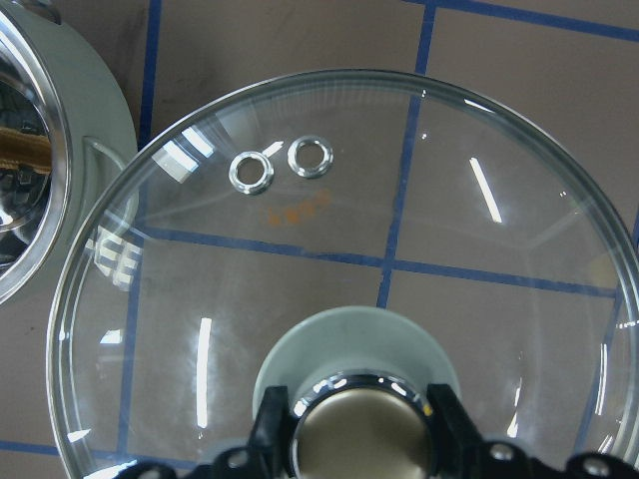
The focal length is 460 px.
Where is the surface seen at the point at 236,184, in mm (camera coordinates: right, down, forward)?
(-42, -25, 217)

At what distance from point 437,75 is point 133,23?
10.64 inches

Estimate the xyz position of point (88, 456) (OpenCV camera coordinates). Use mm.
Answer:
(-102, 95, 197)

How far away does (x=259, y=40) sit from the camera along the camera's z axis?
0.403 meters

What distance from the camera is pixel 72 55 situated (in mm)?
314

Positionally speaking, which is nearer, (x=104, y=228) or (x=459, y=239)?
(x=104, y=228)

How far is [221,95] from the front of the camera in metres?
0.410

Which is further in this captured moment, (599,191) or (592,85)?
(592,85)

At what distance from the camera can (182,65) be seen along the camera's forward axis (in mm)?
405

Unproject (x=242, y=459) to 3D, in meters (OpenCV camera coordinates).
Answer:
(-0.020, 0.053, 0.109)

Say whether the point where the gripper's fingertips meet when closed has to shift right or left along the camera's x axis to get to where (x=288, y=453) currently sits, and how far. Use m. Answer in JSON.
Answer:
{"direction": "left", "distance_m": 0.022}

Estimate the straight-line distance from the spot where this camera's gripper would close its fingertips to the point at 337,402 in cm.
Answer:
2.9

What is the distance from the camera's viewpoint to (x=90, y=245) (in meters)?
0.192

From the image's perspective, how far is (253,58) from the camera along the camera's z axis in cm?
40.5

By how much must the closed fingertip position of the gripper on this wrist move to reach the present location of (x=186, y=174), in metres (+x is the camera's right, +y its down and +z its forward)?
(-0.071, -0.087, 0.040)

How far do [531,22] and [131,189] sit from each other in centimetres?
38.3

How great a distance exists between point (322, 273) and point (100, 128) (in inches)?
8.10

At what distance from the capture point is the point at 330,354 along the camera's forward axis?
0.152 m

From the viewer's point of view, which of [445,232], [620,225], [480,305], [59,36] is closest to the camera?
[620,225]

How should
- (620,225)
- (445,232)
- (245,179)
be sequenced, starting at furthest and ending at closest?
1. (445,232)
2. (245,179)
3. (620,225)

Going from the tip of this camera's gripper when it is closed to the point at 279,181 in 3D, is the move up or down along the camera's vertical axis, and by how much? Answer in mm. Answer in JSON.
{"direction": "up", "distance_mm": 88}

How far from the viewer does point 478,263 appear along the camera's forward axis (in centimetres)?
40.7

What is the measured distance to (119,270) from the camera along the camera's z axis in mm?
203

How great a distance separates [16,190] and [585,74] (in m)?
0.504

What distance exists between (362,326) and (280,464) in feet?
0.163

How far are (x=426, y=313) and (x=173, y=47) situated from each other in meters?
0.337

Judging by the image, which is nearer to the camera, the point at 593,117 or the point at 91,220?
the point at 91,220
